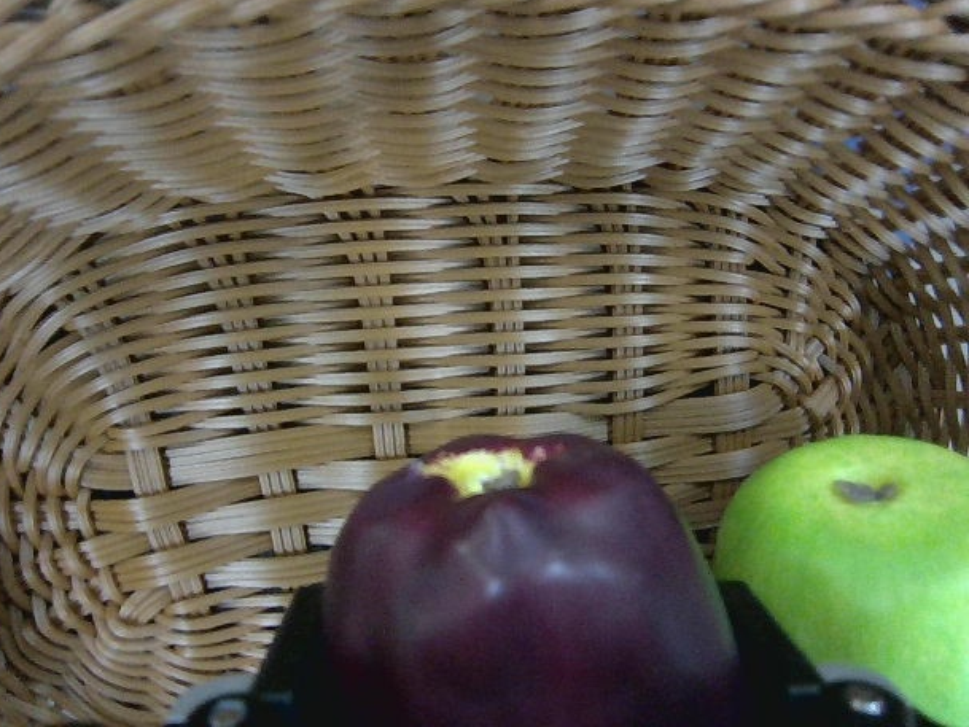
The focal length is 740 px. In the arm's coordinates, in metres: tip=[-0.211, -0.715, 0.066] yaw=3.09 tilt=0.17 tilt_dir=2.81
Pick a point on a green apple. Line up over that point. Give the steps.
Green apple: at (847, 532)
Where the gripper would land: (517, 611)
Offset right in the image ≈ 0.079 m
Offset up in the image ≈ 0.011 m
Image right, in the arm's axes = (cos(yaw), sin(yaw)) = (cos(3.09), sin(3.09)) = (-0.999, 0.052)
Image up, in the arm's axes = (-sin(yaw), cos(yaw)) = (-0.052, -0.999)
Move = offset right · image right + offset up · image up = 0.079 · (-0.999, 0.052) + 0.011 · (-0.052, -0.999) = (-0.079, -0.007) m
Goal = tip + move = (-0.211, -0.715) + (-0.079, -0.007) = (-0.290, -0.722) m
Length of the move = √((-0.079)² + (-0.007)²) = 0.079 m
Lined up before the move (within 0.02 m)? 0.079 ≥ 0.02, so no
